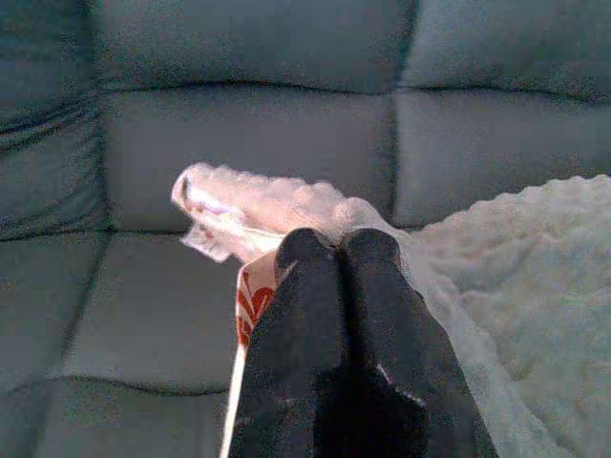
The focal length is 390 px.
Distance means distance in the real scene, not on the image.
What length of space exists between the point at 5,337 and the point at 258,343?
2.006 feet

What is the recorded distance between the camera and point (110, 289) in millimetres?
602

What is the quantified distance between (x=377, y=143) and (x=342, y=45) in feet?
0.654

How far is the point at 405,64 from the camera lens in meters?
0.750

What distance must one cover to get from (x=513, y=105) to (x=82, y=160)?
34.19 inches

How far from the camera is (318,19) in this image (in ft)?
2.142

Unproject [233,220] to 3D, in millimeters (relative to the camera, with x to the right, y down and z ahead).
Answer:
(-28, -3, 145)

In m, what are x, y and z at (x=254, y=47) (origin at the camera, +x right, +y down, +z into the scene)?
(-0.093, -0.311, 0.657)

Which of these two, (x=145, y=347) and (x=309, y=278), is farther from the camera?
(x=145, y=347)

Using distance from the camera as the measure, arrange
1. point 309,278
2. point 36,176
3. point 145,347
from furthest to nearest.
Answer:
point 36,176, point 145,347, point 309,278

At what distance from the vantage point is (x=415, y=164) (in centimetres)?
80.3

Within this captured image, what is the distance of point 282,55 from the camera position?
2.216ft

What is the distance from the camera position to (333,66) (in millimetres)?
710

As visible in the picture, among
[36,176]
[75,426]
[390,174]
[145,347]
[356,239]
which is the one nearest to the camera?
[356,239]

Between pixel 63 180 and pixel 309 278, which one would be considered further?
pixel 63 180

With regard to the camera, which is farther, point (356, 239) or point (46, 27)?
point (46, 27)

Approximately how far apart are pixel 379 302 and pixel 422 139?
2.583 ft

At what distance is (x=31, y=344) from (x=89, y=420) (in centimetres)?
15.0

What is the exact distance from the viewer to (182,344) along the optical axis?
534 millimetres

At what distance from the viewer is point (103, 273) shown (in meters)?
0.627

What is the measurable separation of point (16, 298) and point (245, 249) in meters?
0.596

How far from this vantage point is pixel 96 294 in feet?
1.939

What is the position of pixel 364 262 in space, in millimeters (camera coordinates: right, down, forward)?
(11, 7, 79)
